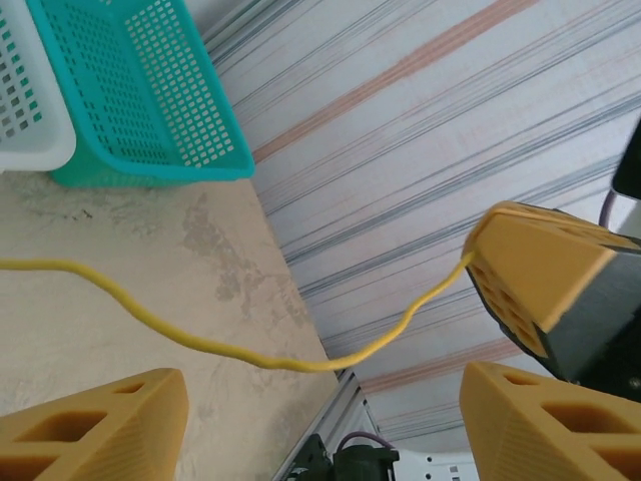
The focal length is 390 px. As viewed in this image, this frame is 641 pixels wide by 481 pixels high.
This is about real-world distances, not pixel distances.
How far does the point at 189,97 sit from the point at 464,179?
468mm

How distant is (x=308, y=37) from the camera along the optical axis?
746 millimetres

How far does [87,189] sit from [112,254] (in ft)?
0.251

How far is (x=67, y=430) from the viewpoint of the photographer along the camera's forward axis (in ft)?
0.238

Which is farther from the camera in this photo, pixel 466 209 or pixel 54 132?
pixel 466 209

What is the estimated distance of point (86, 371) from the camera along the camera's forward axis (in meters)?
0.350

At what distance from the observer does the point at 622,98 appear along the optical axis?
1.920 feet

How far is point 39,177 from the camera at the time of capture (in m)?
0.383

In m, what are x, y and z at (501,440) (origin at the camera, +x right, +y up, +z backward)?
(0.036, -0.039, -0.075)

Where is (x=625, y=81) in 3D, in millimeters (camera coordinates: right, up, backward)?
(465, 235, -582)

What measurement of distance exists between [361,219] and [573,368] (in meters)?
0.612

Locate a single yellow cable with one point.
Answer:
(310, 367)

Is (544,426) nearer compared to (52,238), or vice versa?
(544,426)

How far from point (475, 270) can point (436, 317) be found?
60.1cm

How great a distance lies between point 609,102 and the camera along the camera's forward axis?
0.592 metres

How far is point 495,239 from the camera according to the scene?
0.461 feet

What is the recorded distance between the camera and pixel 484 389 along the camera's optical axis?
0.266 ft

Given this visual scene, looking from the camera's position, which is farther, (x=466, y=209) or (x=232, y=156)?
(x=466, y=209)
